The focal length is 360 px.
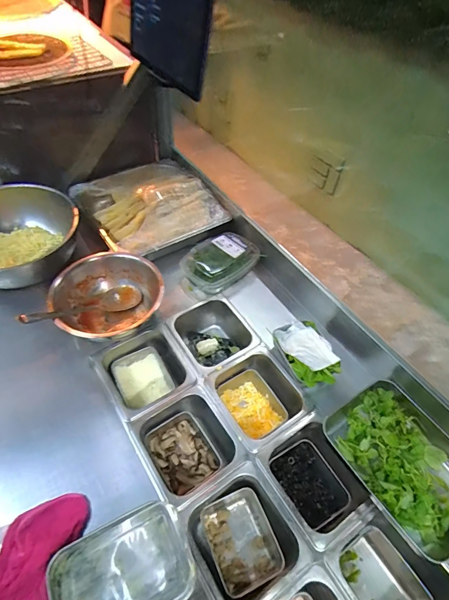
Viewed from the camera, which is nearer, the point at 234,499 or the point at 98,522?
the point at 98,522

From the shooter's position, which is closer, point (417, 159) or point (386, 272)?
point (417, 159)

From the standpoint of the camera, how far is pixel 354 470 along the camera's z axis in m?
0.625

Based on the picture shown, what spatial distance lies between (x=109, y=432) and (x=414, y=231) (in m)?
1.820

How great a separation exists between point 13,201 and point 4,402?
0.513 metres

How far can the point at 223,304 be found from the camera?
881mm

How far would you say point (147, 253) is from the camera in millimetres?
878

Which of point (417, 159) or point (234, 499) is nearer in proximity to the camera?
point (234, 499)

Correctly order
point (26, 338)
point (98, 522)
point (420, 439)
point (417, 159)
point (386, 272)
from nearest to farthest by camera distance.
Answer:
point (98, 522), point (420, 439), point (26, 338), point (417, 159), point (386, 272)

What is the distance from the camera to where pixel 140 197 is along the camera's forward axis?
37.59 inches

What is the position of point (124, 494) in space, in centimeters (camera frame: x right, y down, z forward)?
(-16.5, 32.0, 58.8)

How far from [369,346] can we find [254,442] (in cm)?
36.3

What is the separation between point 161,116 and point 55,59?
317 mm

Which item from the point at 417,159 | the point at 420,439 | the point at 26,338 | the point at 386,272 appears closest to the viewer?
the point at 420,439

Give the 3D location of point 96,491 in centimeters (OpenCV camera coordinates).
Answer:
(-21.5, 31.9, 59.8)

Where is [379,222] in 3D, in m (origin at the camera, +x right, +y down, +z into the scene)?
(0.890, -0.443, 2.047)

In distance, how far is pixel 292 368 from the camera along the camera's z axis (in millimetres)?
712

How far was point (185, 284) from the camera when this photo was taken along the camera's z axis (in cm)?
90.5

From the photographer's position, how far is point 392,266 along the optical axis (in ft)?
6.608

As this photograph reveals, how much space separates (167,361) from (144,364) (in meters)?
0.053

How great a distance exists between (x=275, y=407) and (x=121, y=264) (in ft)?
1.599

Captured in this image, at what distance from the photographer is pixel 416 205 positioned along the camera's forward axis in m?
1.852

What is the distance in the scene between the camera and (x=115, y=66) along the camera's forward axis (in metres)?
0.935
